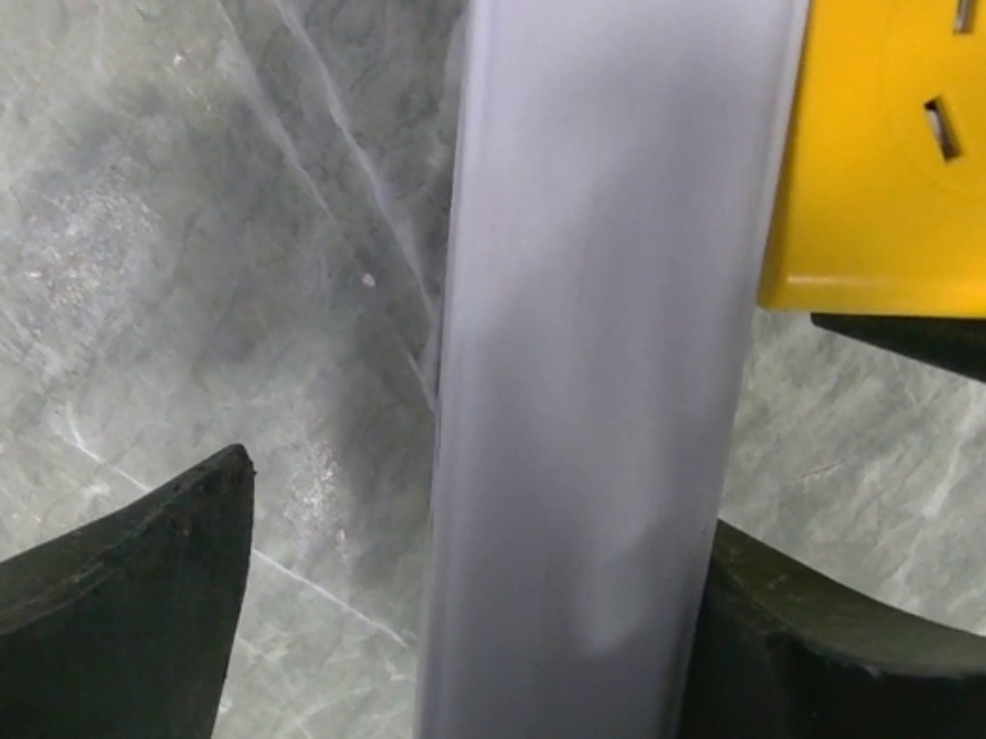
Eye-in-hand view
**Distance between end-effector fingertips and the long white socket strip located at (640, 4)? (in mm) No need to be exact.**
About 95 millimeters

